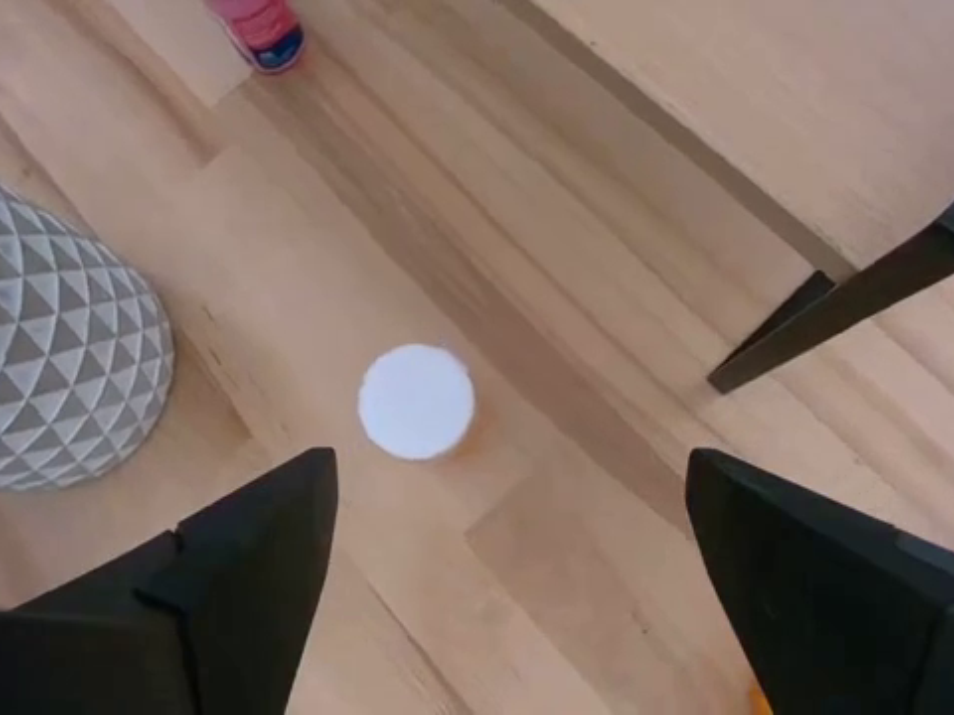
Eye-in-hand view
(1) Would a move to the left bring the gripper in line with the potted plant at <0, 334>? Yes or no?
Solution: yes
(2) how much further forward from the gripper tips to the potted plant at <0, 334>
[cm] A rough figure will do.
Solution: roughly 12 centimetres
